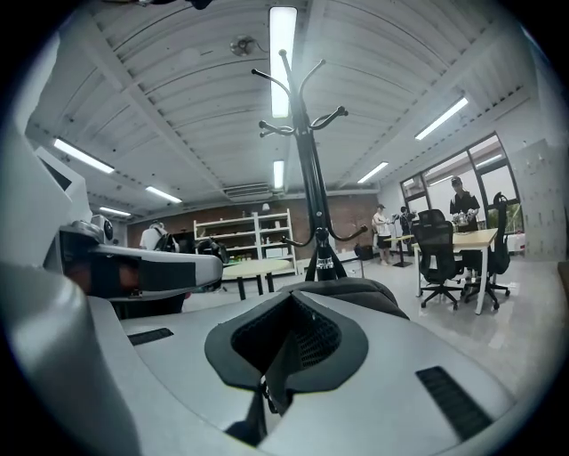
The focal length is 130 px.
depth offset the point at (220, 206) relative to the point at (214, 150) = 1.96 metres.
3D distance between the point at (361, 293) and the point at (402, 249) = 3.75 metres.
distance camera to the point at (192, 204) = 3.95 metres.
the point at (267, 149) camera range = 2.47 metres.
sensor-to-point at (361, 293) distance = 0.18 metres.
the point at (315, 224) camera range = 0.32 metres.
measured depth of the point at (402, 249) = 2.76 metres.
